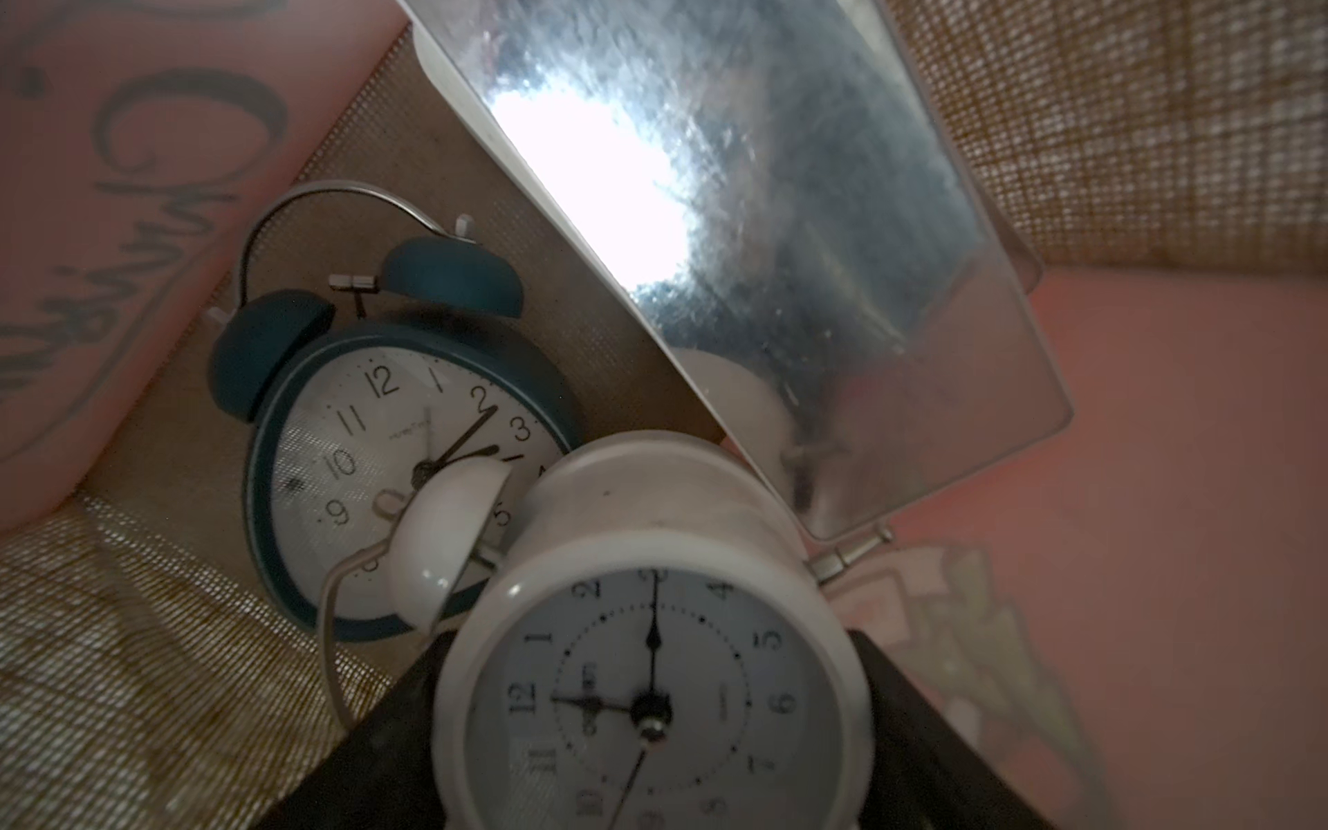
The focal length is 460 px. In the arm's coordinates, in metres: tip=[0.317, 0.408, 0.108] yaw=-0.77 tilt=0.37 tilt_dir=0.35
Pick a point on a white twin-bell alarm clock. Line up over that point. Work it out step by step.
White twin-bell alarm clock: pixel (655, 683)
Spot straight below the gripper: (652, 662)
Gap right in the picture ≈ -0.001 m
Gap up in the picture ≈ 0.004 m
Picture right, in the arm's axes = (cos(yaw), sin(yaw)) = (cos(-0.77), sin(-0.77)) = (0.718, -0.696)
Picture up, in the arm's axes = (-sin(yaw), cos(yaw)) = (0.696, 0.718)
Move = gap right × picture right + gap up × picture up = -0.001 × (0.718, -0.696) + 0.004 × (0.696, 0.718) = (0.002, 0.004) m
Goal = tip + move = (0.317, 0.408) + (0.002, 0.004) = (0.319, 0.412) m
Distance to move = √(0.002² + 0.004²) = 0.004 m
Lined up before moving (within 0.02 m)? 0.004 < 0.02, so yes
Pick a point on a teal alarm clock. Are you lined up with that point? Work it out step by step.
Teal alarm clock: pixel (389, 444)
Spot straight below the gripper: (652, 662)
Gap right in the picture ≈ -0.063 m
Gap up in the picture ≈ 0.035 m
Picture right, in the arm's axes = (cos(yaw), sin(yaw)) = (cos(-0.77), sin(-0.77)) = (0.718, -0.696)
Picture up, in the arm's axes = (-sin(yaw), cos(yaw)) = (0.696, 0.718)
Move = gap right × picture right + gap up × picture up = -0.063 × (0.718, -0.696) + 0.035 × (0.696, 0.718) = (-0.021, 0.069) m
Goal = tip + move = (0.317, 0.408) + (-0.021, 0.069) = (0.296, 0.477) m
Distance to move = √((-0.021)² + 0.069²) = 0.072 m
Lined up (within 0.02 m)? 0.072 ≥ 0.02, so no
